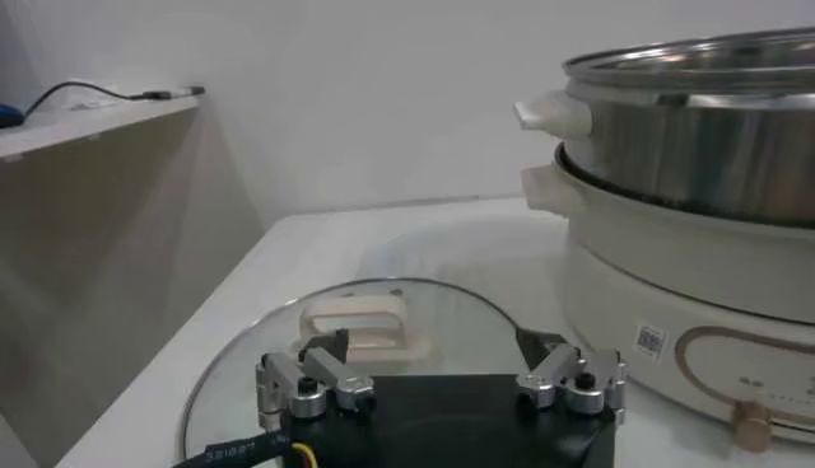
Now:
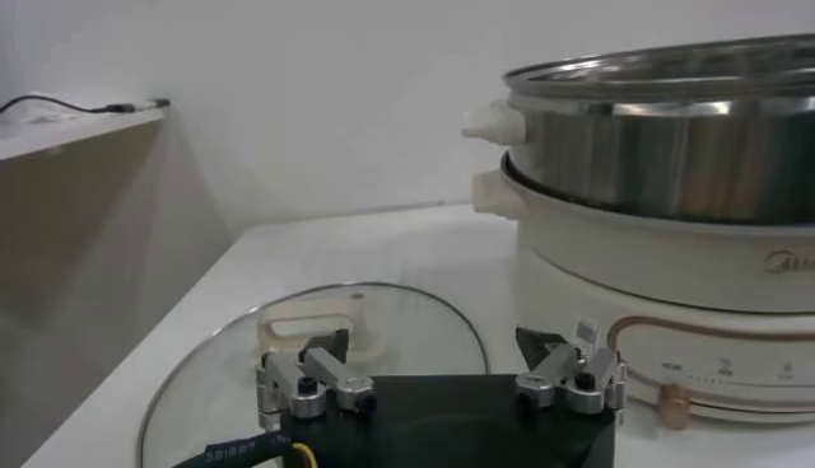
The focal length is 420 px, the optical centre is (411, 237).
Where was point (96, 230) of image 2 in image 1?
[131, 217]
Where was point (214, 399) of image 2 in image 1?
[253, 394]
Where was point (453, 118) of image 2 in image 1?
[492, 108]
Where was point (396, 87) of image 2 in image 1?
[434, 75]
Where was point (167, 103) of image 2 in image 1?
[202, 91]
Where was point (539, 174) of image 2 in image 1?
[601, 169]
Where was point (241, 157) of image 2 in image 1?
[274, 145]
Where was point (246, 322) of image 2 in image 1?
[284, 314]
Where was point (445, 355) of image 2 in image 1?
[489, 356]
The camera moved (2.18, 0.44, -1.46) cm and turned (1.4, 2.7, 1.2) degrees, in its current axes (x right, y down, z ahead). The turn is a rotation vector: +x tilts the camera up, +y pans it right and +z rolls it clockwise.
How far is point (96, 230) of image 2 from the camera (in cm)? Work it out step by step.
Match in image 1: (131, 217)
Lens distortion: small
Corrected for the turn = (131, 217) rotated by (-1.4, -2.7, -1.2) degrees = (101, 233)
Parallax in x = 101 - 96 = 5 px, too small to triangulate
Depth ≈ 73.3 cm
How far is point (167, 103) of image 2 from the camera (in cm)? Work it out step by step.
Match in image 1: (202, 91)
Lens distortion: small
Corrected for the turn = (202, 91) rotated by (-1.4, -2.7, -1.2) degrees = (176, 104)
Parallax in x = 176 - 167 = 9 px, too small to triangulate
Depth ≈ 63.9 cm
